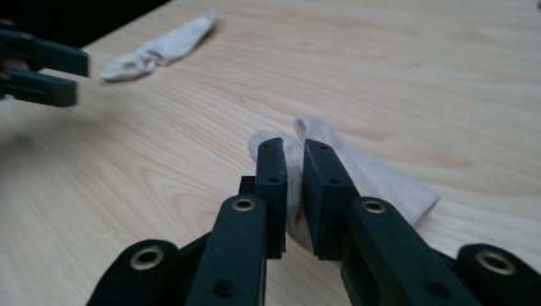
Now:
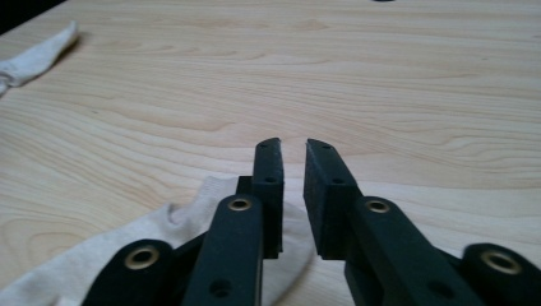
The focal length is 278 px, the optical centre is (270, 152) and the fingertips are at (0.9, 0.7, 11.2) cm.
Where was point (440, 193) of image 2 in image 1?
out of view
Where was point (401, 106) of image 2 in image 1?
out of view
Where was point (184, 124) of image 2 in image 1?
[341, 127]
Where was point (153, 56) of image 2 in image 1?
[293, 52]
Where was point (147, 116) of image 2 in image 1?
[298, 113]
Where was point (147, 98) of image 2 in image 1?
[295, 94]
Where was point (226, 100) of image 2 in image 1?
[385, 108]
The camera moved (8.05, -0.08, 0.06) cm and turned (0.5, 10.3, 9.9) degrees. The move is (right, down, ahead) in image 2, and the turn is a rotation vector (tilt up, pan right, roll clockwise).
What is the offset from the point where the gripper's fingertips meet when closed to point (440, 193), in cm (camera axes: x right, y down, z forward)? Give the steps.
Match in image 1: out of view, so can't triangulate
Estimated depth ~ 15.1 cm
Right of the camera ~ 9.4 cm
Down from the camera ~ 2.2 cm
From the fingertips = (right, down, depth) - fingertips = (9.4, 2.2, 15.1) - (0.9, 0.7, 11.2) = (8.5, 1.5, 3.9) cm
Would the fingertips close on that exact spot? no
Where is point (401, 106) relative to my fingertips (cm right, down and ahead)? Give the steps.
Match in image 1: out of view, so can't triangulate
Estimated depth ~ 19.8 cm
Right of the camera = (x - centre x) * depth / focal length = (401 - 270) * 19.8 / 278 = 9.3 cm
Down from the camera = (y - centre y) * depth / focal length = (106 - 152) * 19.8 / 278 = -3.3 cm
From the fingertips = (right, down, depth) - fingertips = (9.3, -3.3, 19.8) - (0.9, 0.7, 11.2) = (8.4, -4.0, 8.6) cm
Would the fingertips close on that exact spot? no
